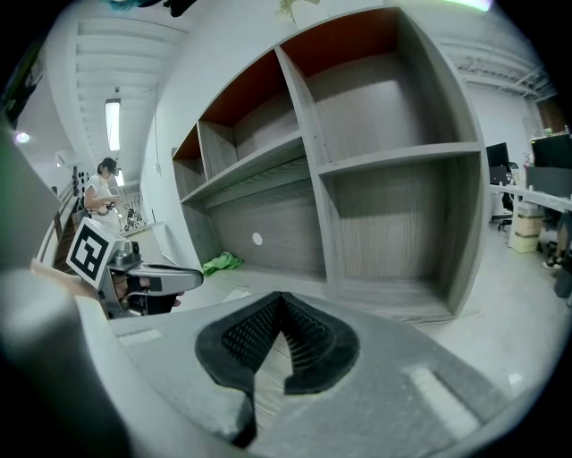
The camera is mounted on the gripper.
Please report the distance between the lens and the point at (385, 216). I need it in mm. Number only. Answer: 258
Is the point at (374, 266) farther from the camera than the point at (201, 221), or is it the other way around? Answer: point at (201, 221)
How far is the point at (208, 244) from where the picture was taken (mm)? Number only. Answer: 622
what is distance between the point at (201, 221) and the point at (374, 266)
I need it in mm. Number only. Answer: 713
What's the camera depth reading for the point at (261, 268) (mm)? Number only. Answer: 500
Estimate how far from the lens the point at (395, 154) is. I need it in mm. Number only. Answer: 127
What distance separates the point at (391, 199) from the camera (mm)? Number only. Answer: 242
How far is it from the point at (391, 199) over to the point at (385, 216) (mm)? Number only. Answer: 40
